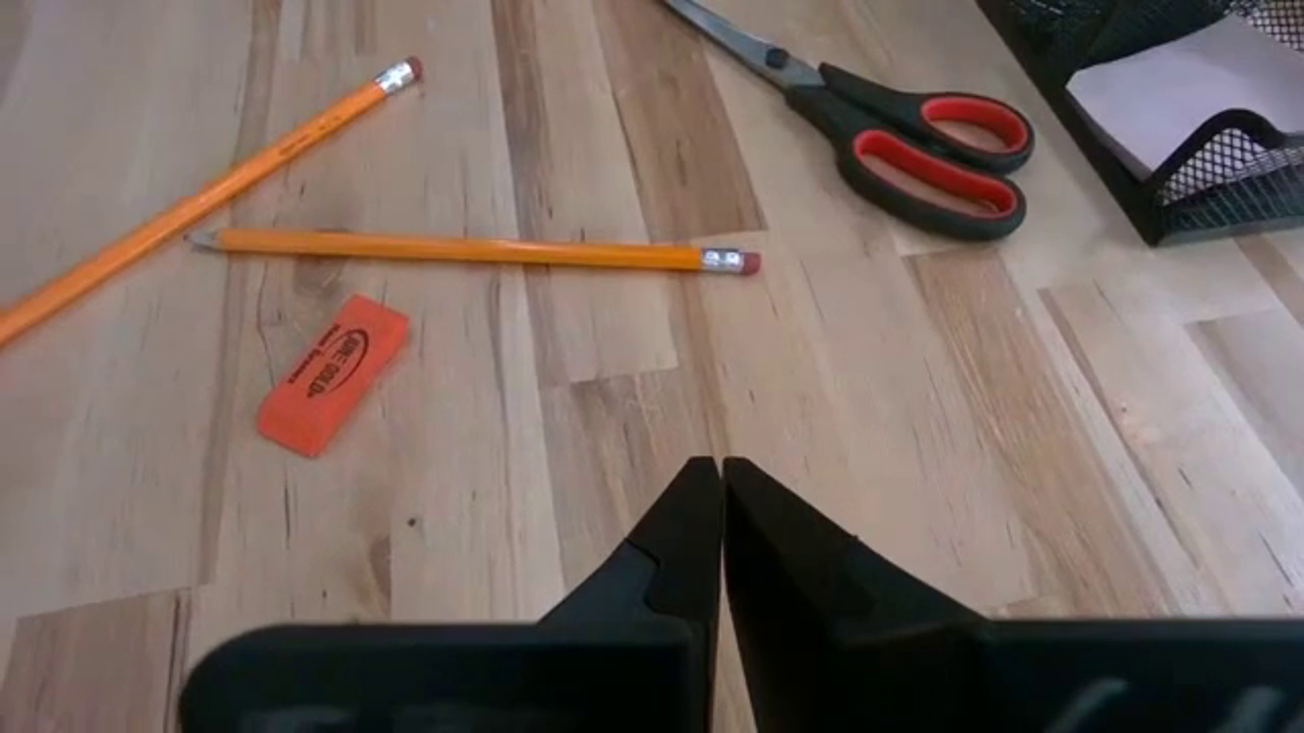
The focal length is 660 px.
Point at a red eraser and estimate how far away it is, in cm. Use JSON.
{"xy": [310, 404], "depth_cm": 18.8}
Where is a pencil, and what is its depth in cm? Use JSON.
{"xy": [233, 241], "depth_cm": 21.2}
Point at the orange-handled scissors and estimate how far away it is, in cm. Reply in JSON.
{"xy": [881, 123], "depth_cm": 25.5}
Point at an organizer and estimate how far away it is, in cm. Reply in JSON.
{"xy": [1225, 190], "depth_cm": 22.8}
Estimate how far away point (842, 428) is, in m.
0.20
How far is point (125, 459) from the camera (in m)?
0.18
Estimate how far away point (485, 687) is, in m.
0.04
